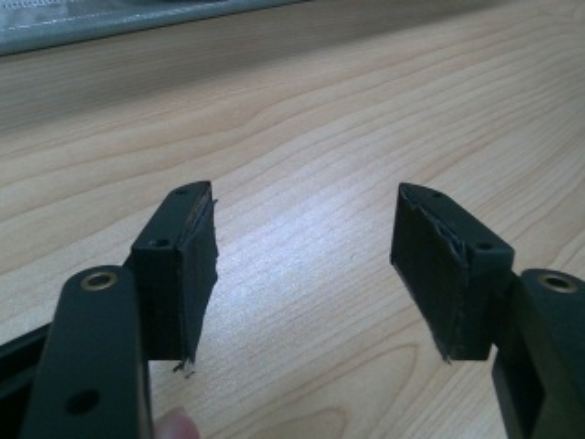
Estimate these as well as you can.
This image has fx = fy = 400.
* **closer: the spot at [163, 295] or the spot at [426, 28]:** the spot at [163, 295]
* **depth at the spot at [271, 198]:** 0.171 metres
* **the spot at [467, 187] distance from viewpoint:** 0.209 metres
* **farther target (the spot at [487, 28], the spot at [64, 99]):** the spot at [487, 28]
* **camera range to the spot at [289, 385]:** 0.133 metres
